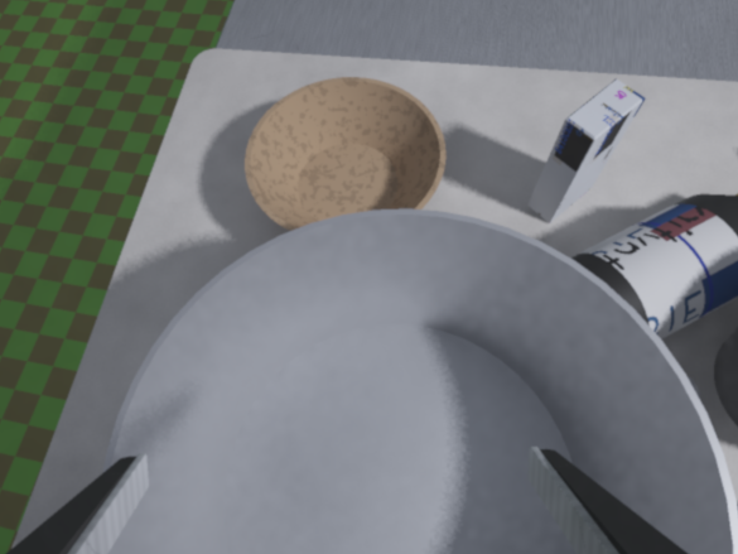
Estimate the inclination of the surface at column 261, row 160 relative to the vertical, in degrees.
35°
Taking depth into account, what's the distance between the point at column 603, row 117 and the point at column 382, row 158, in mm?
110 mm
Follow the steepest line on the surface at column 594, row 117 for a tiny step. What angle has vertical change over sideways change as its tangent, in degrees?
0°
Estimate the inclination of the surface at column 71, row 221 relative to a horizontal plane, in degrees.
0°
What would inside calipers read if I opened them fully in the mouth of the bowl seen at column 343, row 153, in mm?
92 mm
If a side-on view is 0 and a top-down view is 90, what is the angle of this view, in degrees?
65°
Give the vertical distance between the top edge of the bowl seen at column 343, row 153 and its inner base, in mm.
26 mm
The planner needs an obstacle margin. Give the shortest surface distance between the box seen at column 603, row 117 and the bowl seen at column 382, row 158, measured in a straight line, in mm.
45 mm
